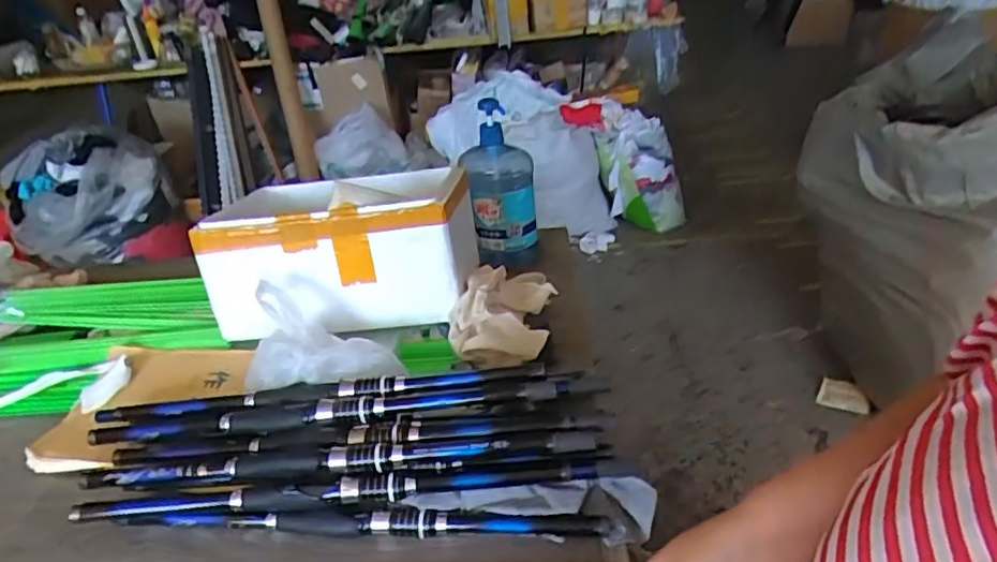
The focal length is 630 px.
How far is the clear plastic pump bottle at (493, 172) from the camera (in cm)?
101.3
